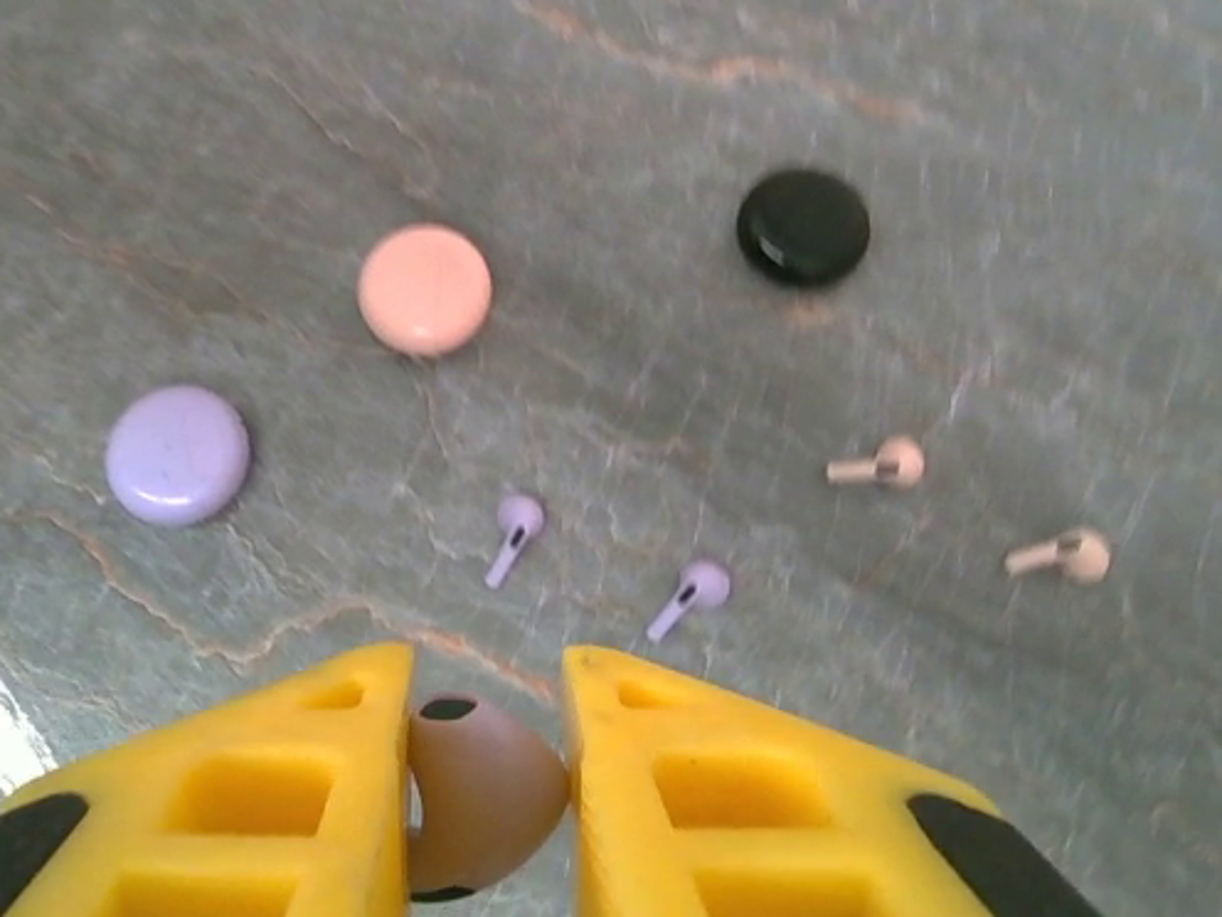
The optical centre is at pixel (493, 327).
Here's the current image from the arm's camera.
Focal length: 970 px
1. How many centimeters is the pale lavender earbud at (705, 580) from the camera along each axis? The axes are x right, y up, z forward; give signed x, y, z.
(7.1, -8.4, 31.8)
